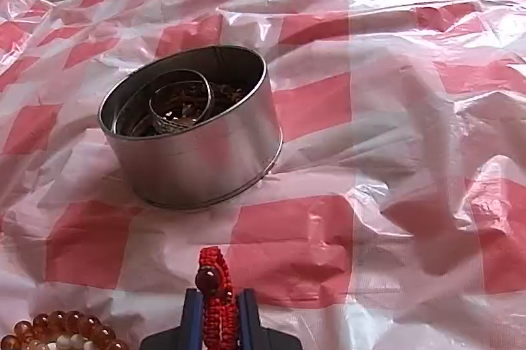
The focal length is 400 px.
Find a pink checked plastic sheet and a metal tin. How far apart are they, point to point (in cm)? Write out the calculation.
Pink checked plastic sheet: pixel (496, 216), depth ~ 13.7 cm
Metal tin: pixel (198, 166), depth ~ 19.8 cm
Gap in the image plane ~ 12.6 cm
Depth gap = 19.8 - 13.7 = 6.1 cm
Straight-line distance = sqrt(gap in the image plane**2 + depth gap**2) = sqrt(12.6**2 + 6.1**2) = 14.0 cm
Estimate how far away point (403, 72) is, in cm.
20.8
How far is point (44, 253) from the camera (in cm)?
22.2
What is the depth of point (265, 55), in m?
0.297
